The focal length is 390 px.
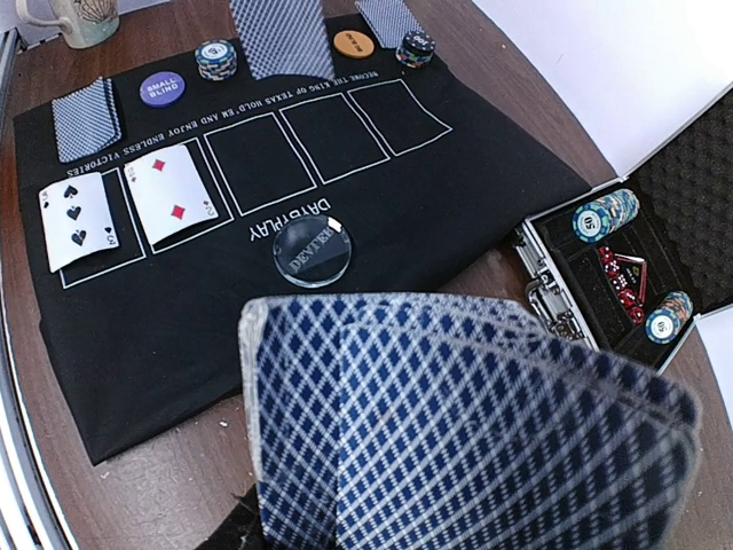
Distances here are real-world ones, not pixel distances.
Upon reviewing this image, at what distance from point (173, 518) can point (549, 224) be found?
0.401 m

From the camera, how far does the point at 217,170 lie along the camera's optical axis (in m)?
0.306

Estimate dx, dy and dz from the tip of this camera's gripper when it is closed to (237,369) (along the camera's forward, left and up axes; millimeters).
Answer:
(157, 93, -12)

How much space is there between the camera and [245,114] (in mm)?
335

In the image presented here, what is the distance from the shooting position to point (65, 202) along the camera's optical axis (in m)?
0.244

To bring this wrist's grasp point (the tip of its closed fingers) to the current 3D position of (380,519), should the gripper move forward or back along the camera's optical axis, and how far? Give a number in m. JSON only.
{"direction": "back", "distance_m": 0.029}

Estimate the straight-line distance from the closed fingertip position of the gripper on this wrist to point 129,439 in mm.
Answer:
207

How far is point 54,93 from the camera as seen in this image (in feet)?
0.968

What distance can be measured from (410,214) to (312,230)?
8.3 centimetres

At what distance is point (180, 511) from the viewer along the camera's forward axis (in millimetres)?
211

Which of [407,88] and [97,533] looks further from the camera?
[407,88]

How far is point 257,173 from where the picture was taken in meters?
0.315

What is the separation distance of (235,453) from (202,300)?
0.111 meters

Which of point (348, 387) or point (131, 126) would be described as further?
point (131, 126)

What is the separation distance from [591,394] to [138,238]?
307mm

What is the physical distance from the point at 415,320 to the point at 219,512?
0.821 ft

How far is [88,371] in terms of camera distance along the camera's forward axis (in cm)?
21.3

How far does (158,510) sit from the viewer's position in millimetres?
207

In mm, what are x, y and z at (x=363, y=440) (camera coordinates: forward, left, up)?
(63, 2, -29)

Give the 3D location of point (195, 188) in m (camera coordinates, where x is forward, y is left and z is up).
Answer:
(0.291, 0.145, 0.068)

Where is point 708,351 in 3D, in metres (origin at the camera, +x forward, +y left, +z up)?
(0.394, -0.468, -0.111)

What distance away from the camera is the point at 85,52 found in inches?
12.72

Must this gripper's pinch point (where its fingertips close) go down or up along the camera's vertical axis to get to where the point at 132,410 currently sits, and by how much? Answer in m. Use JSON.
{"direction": "down", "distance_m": 0.038}

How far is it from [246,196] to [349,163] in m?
0.098

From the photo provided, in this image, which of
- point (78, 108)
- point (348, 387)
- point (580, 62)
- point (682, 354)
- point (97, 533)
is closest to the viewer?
point (348, 387)

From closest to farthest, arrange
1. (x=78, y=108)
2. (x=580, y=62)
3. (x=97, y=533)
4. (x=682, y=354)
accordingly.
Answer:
(x=97, y=533) < (x=78, y=108) < (x=682, y=354) < (x=580, y=62)

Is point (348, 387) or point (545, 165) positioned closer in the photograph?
point (348, 387)
